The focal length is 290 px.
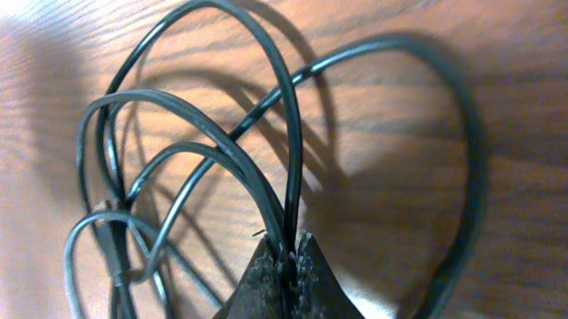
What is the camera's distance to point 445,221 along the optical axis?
8.3 centimetres

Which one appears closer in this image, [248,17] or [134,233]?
[248,17]

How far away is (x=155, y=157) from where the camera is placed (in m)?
0.146

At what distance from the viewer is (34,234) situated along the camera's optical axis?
260 mm

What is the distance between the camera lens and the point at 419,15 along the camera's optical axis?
8.5cm

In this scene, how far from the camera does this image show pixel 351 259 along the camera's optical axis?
98 millimetres

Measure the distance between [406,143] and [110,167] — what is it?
0.167m

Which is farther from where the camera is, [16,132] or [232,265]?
[16,132]

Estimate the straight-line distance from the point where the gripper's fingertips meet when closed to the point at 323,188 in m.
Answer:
0.030

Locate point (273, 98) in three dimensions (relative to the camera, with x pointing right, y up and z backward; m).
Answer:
(-0.003, 0.023, -0.111)

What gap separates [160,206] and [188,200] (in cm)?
2.4

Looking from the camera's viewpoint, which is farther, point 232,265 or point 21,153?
point 21,153

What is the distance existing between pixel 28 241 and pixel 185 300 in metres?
0.223

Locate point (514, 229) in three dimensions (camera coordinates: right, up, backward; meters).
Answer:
(0.060, -0.018, -0.074)

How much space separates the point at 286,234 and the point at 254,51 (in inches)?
2.95

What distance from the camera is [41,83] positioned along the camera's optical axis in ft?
0.796

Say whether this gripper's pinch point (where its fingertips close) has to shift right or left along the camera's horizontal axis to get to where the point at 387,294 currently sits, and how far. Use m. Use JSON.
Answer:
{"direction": "right", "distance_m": 0.034}

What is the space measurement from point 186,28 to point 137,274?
13.7 cm

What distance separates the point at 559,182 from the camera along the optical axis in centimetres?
6.9

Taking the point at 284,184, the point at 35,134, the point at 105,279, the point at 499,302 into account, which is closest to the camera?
the point at 499,302

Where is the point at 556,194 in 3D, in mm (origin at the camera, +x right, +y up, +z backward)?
(67, -9, -70)

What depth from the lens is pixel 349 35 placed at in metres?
0.097

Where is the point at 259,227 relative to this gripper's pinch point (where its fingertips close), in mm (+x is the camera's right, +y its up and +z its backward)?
(-9, 6, -25)

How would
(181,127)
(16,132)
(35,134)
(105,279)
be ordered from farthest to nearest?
(16,132)
(35,134)
(105,279)
(181,127)

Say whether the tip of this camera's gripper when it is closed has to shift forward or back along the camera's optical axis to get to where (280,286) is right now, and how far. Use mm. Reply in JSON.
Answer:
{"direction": "back", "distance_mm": 27}

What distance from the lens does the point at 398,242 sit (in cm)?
9.0

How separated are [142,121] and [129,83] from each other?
27mm
